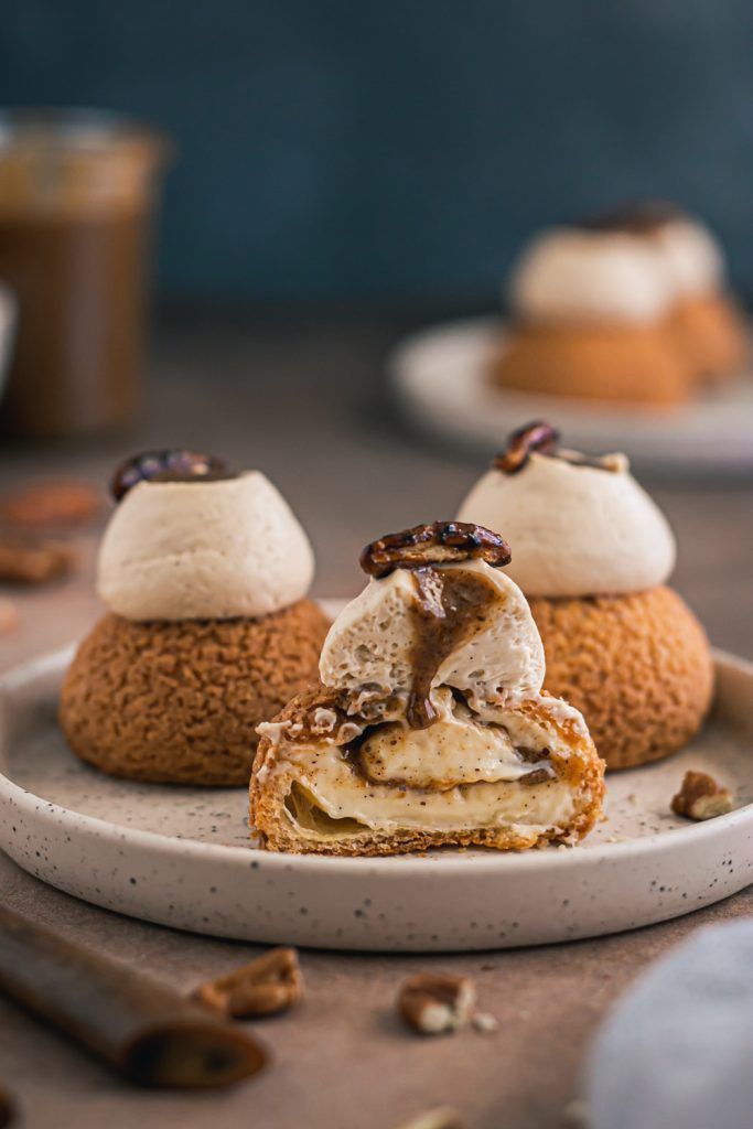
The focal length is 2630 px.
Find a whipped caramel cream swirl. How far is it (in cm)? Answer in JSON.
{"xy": [203, 550], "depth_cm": 52.9}
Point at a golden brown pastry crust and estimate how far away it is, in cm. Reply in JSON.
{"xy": [412, 841], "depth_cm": 49.0}
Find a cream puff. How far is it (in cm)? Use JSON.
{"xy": [427, 718], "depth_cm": 48.4}
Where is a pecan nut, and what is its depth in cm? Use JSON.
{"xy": [433, 548], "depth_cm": 48.1}
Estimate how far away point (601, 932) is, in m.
0.475
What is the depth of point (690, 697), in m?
0.549
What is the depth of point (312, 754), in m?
0.487
